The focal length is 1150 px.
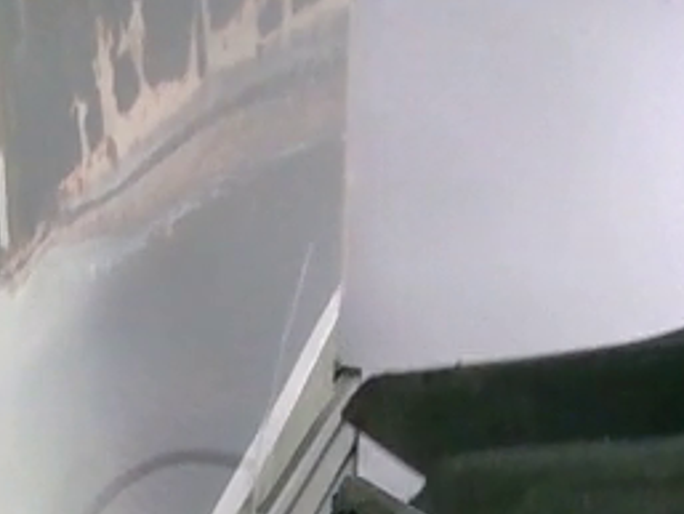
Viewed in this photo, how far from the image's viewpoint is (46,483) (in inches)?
10.01

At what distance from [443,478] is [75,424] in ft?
0.388

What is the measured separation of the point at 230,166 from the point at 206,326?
0.171ft

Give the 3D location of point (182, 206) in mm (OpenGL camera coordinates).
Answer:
(-46, 15, -332)

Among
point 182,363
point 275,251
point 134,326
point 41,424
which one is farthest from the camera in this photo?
point 275,251

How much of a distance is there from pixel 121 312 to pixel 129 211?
26 mm

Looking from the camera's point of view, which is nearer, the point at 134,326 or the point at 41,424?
the point at 41,424

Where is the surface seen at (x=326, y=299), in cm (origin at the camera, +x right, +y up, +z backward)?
(-0.9, -2.0, -55.7)

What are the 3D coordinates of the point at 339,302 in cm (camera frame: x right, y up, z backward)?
(-0.3, -2.3, -58.6)

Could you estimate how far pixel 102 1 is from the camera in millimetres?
263

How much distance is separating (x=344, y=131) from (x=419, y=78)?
0.065 meters

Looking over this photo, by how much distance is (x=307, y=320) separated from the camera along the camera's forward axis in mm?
517

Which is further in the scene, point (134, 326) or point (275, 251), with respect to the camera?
point (275, 251)

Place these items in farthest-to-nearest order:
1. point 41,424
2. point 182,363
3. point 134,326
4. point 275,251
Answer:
point 275,251 → point 182,363 → point 134,326 → point 41,424

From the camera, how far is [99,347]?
27.9 centimetres

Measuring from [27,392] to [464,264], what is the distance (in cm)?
40.2

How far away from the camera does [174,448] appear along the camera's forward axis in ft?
1.136

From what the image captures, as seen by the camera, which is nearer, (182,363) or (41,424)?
(41,424)

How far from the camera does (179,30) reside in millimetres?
317

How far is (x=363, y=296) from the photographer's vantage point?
0.637 m

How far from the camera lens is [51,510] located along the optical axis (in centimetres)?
26.0

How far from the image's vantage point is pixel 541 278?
2.027ft

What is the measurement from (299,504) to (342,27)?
21.5 cm
